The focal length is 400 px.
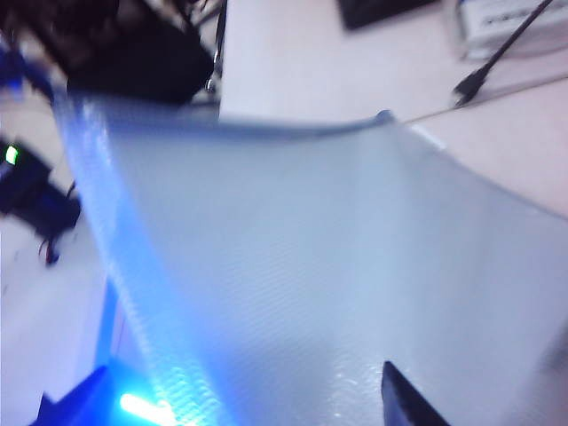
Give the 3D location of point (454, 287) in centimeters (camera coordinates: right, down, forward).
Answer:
(13.4, 6.1, 32.7)

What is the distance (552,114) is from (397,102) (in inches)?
6.04

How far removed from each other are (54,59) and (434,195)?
163.3 cm

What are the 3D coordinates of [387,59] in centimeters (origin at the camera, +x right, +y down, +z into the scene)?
(12.5, -19.4, 51.4)

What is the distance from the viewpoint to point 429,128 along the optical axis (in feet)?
1.41

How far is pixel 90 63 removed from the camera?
1556mm

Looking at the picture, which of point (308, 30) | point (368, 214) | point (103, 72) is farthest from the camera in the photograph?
point (103, 72)

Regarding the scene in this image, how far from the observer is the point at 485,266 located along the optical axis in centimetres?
32.9

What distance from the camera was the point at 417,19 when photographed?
0.54 m

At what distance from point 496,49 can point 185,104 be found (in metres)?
1.10

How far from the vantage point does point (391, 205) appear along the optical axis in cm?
38.2

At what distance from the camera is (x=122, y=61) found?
4.858 feet

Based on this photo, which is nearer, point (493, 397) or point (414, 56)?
point (493, 397)

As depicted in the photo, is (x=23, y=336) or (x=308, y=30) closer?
(x=23, y=336)

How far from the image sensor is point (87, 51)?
1.57 m

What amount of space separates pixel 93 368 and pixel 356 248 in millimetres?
283

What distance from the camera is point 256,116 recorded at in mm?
541
